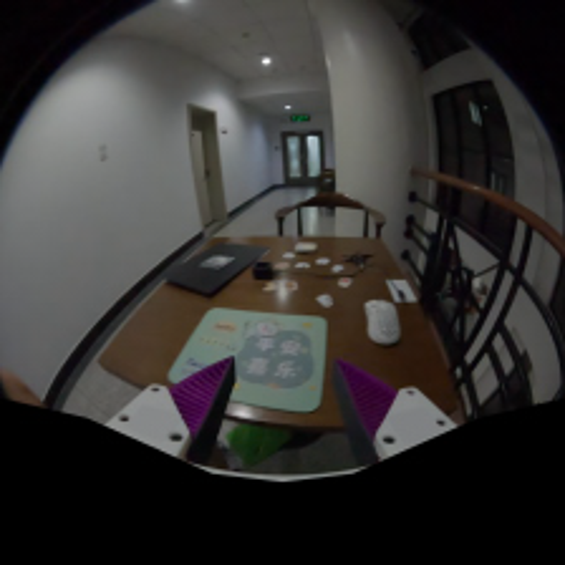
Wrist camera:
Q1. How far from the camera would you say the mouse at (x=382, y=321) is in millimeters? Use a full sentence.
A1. The z-distance from the camera to the mouse at (x=382, y=321) is 379 mm.

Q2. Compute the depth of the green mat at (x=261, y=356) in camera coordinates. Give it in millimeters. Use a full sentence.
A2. The estimated depth of the green mat at (x=261, y=356) from the camera is 369 mm.

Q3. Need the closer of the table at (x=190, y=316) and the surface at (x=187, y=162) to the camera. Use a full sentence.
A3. Measured from the camera, the closer of the table at (x=190, y=316) and the surface at (x=187, y=162) is the table at (x=190, y=316).

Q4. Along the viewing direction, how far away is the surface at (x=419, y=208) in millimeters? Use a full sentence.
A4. The estimated depth of the surface at (x=419, y=208) from the camera is 1439 mm.

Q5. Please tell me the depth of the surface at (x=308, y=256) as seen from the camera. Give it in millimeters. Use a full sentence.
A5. The surface at (x=308, y=256) appears at a camera distance of 709 mm.

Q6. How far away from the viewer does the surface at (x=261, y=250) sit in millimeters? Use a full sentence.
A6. The distance between the lens and the surface at (x=261, y=250) is 759 mm.

